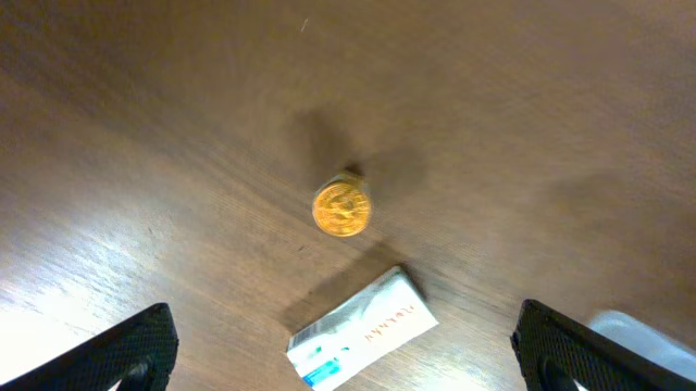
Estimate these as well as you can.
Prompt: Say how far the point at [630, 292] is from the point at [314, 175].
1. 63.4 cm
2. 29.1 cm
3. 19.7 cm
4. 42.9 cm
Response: 2.

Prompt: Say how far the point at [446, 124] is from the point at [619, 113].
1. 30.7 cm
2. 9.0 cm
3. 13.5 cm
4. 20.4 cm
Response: 3.

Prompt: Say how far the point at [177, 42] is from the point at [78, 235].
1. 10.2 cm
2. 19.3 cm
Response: 2.

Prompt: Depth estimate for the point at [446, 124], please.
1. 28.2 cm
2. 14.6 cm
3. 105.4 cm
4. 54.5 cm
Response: 1.

